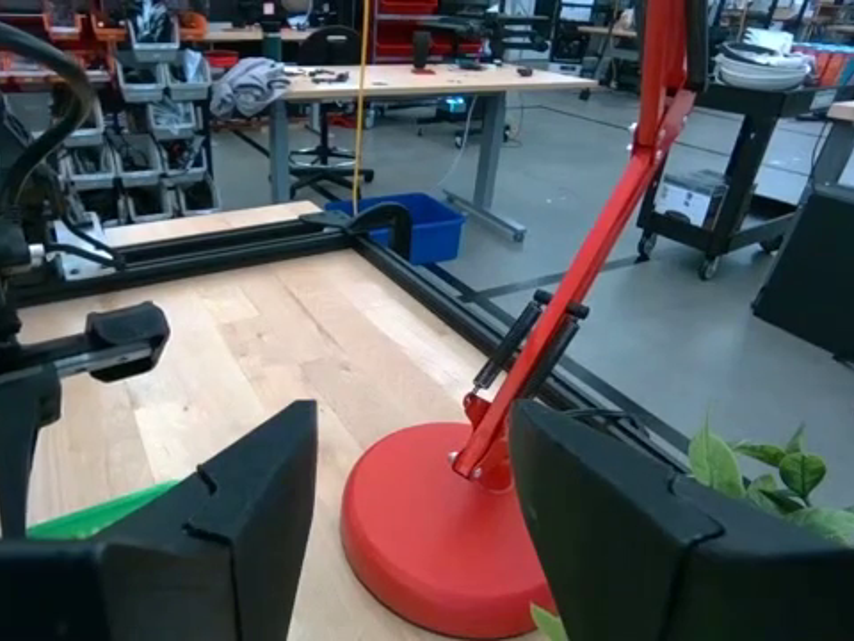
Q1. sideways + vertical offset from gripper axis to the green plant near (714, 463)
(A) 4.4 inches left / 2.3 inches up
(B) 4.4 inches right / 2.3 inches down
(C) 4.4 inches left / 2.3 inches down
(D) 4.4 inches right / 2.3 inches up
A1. B

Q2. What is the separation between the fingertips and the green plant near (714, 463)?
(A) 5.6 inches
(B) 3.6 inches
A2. A

